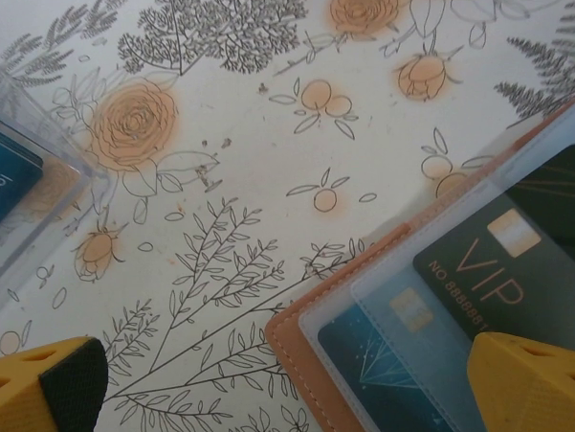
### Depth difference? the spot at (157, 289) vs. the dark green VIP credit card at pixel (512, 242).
32 mm.

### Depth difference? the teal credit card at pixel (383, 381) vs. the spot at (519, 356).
32 mm.

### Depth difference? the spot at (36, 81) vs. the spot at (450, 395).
69 mm.

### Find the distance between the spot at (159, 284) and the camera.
137 mm.

